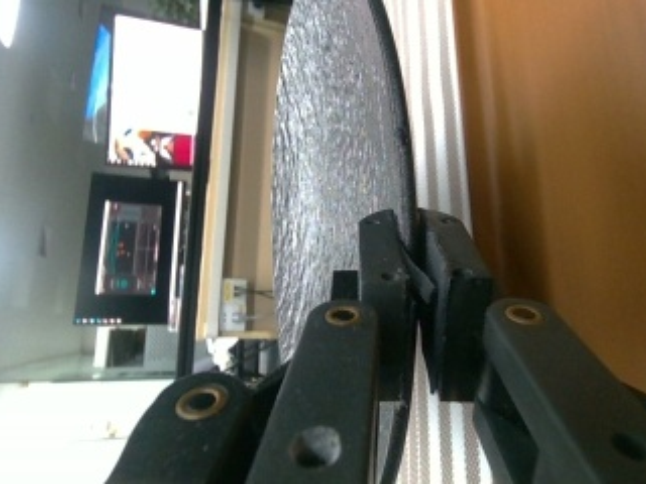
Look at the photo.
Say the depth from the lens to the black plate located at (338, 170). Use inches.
around 7.8 inches
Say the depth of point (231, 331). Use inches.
around 53.8 inches
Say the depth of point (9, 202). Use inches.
around 126.6 inches
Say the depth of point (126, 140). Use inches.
around 69.7 inches
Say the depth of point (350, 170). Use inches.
around 7.2 inches
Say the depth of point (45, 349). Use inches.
around 128.7 inches
